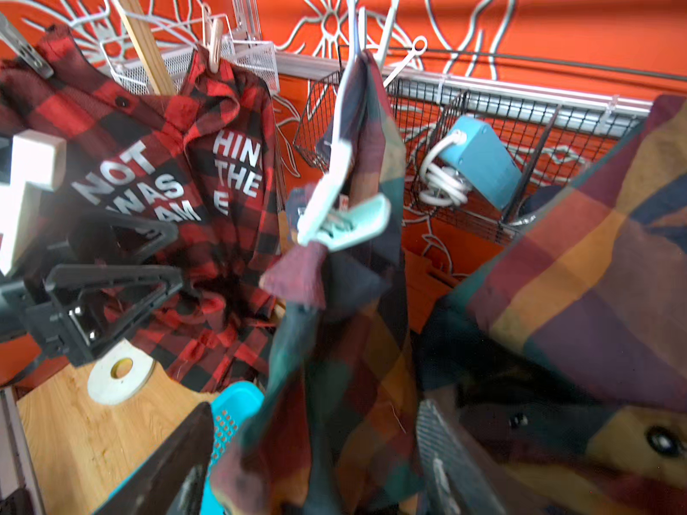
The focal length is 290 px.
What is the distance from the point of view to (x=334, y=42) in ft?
1.722

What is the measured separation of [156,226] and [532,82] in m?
0.483

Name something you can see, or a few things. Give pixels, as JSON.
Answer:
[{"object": "coiled white cable", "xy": [441, 179]}]

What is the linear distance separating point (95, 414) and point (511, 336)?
67.2 centimetres

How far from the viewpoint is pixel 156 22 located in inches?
18.86

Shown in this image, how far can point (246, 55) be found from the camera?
1.657 ft

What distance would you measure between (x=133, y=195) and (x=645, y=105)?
610mm

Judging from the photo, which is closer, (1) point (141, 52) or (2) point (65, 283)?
(2) point (65, 283)

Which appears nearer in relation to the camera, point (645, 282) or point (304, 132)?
point (645, 282)

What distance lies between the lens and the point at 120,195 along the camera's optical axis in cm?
35.9

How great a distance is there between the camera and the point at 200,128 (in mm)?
370

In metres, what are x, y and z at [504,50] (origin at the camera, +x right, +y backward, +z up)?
(0.207, -0.390, 0.252)

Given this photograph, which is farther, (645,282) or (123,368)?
(123,368)

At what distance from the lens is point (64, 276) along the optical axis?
17.1cm

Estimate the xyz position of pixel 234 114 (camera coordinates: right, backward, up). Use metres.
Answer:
(-0.155, -0.389, 0.187)

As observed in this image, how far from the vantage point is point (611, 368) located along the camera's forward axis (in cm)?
18.7

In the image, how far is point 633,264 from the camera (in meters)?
0.194

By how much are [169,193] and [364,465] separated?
390 mm
